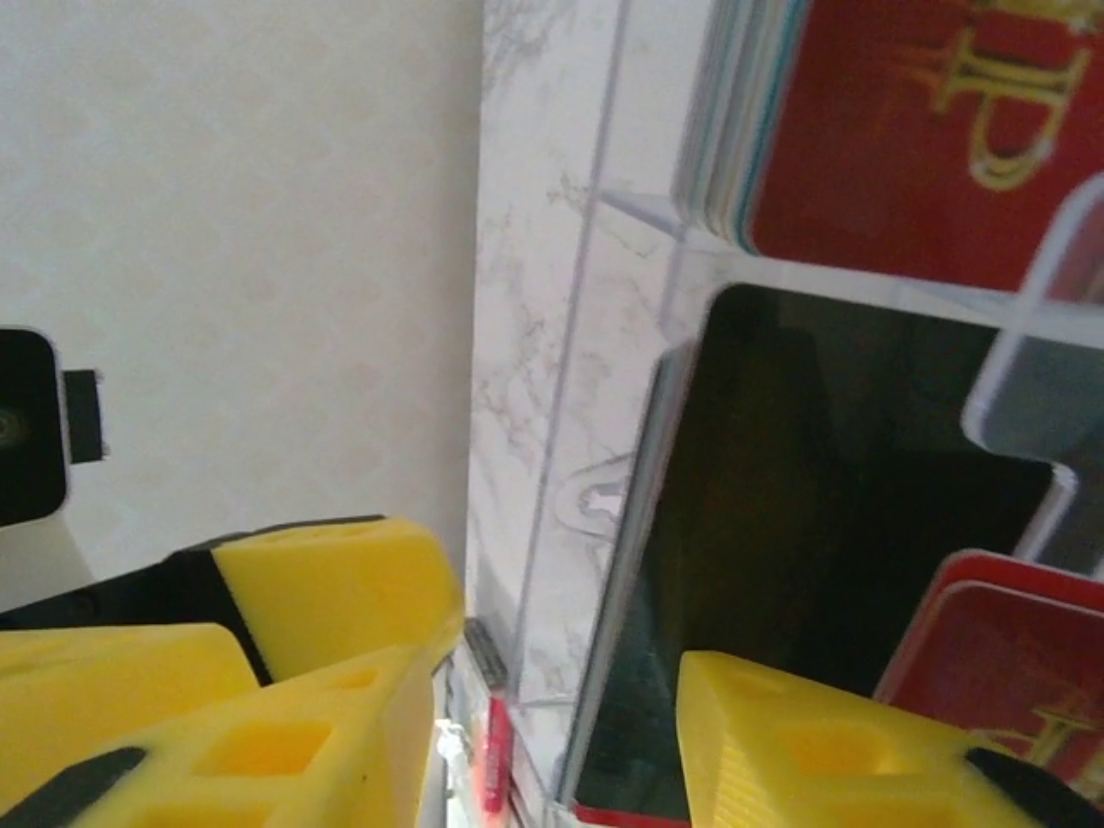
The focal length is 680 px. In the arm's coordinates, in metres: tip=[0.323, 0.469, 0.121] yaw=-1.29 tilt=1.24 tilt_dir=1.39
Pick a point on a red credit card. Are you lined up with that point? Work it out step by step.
Red credit card: pixel (940, 121)
Spot straight below the gripper: (556, 681)
Error right in the picture ≈ 0.048 m
Error up in the picture ≈ 0.060 m
Picture right, in the arm's axes = (cos(yaw), sin(yaw)) = (cos(-1.29), sin(-1.29)) = (0.277, -0.961)
Picture up, in the arm's axes = (-sin(yaw), cos(yaw)) = (0.961, 0.277)
Move = error right × picture right + error up × picture up = 0.048 × (0.277, -0.961) + 0.060 × (0.961, 0.277) = (0.071, -0.030) m
Goal = tip + move = (0.323, 0.469) + (0.071, -0.030) = (0.394, 0.439) m
Distance to move = √(0.071² + (-0.030)²) = 0.077 m
Lined up (within 0.02 m)? 0.077 ≥ 0.02, so no
